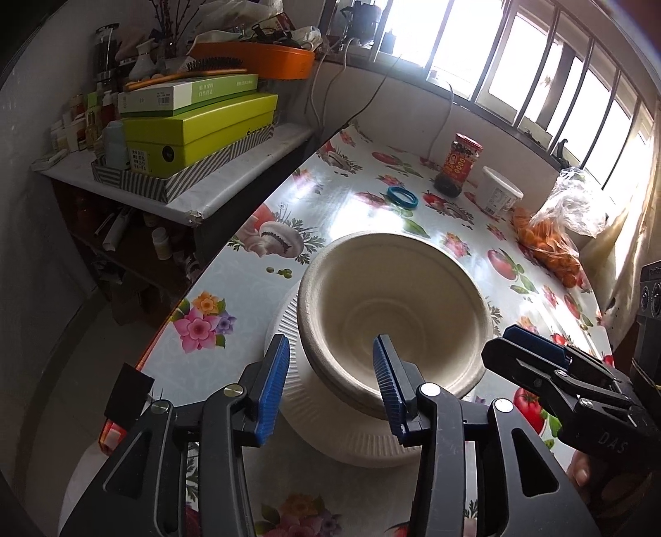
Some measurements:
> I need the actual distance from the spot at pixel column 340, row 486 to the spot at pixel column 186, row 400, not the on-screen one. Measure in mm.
Around 125 millimetres, point to point.
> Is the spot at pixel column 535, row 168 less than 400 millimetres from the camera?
No.
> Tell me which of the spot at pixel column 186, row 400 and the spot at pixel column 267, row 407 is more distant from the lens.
The spot at pixel column 186, row 400 is the farther one.
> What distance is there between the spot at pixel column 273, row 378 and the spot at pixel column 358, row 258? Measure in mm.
Roughly 117 millimetres.
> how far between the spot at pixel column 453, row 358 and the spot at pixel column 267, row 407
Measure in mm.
That's roughly 134 millimetres.
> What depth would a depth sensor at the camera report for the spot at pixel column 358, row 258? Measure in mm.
The depth is 185 millimetres.
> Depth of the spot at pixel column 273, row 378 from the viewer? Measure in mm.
Maybe 89 millimetres.
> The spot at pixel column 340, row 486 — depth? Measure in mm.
Approximately 132 millimetres.
